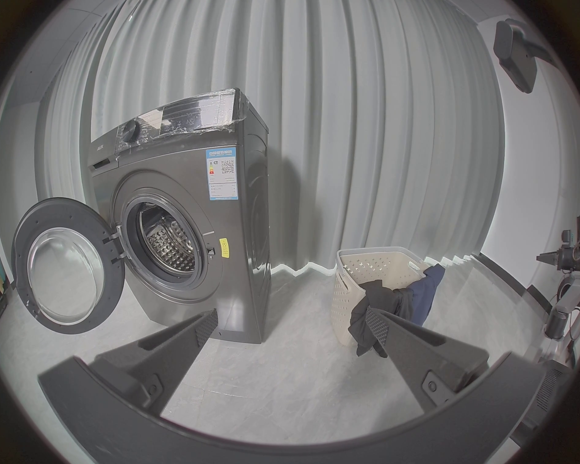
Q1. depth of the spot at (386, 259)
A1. Around 0.684 metres

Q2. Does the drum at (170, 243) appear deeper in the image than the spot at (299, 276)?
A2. No

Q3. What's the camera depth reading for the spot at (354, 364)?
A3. Around 0.492 metres

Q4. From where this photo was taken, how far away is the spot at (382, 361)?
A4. Around 0.481 metres

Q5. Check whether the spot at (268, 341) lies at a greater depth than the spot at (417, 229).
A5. No

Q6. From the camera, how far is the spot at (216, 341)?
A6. Around 0.573 metres

